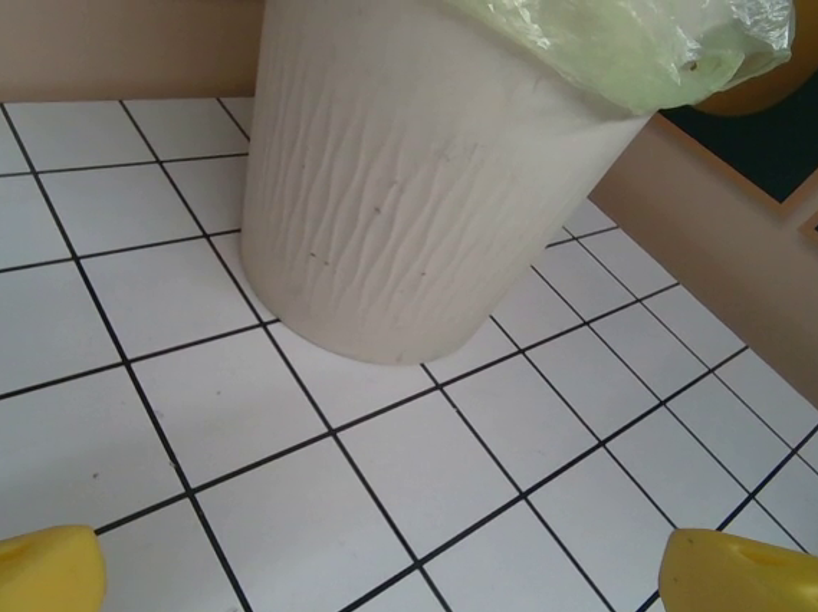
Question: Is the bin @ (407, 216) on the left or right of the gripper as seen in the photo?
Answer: Right

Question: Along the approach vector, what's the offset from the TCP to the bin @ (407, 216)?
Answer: 24.8 centimeters

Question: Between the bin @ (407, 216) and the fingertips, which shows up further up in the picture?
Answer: The bin @ (407, 216)

